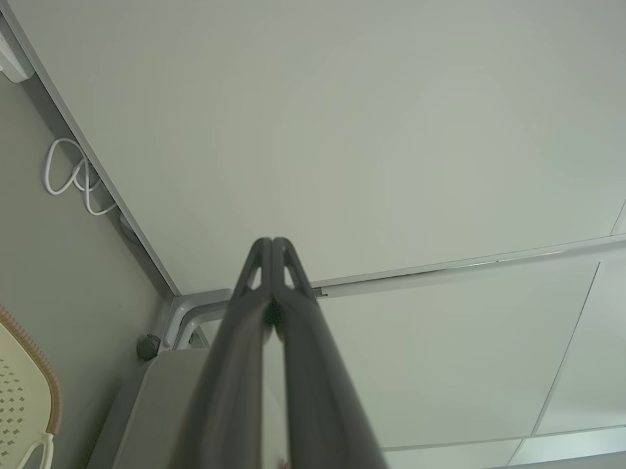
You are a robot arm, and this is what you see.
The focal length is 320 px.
the spot at column 518, row 435 camera range:
152 cm
distance between the spot at column 343, row 271 and the spot at column 484, row 213:
37 cm
the spot at column 343, row 271 distance from viewpoint:
87 cm
the spot at column 23, row 189 distance from viewpoint:
53 cm
closer to viewer the spot at column 562, row 94 vs the spot at column 484, row 213:
The spot at column 562, row 94
